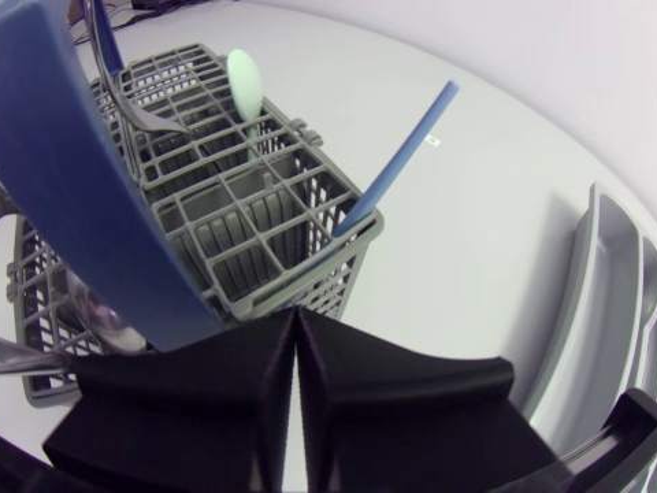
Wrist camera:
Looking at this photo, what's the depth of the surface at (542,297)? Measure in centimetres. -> roughly 23.7 cm
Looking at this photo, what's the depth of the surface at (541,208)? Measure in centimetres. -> roughly 29.7 cm
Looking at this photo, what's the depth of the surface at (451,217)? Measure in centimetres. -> roughly 27.9 cm
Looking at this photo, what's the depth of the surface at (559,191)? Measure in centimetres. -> roughly 31.8 cm
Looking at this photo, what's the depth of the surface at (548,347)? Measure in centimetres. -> roughly 21.2 cm
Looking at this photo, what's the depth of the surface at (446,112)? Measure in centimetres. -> roughly 37.9 cm
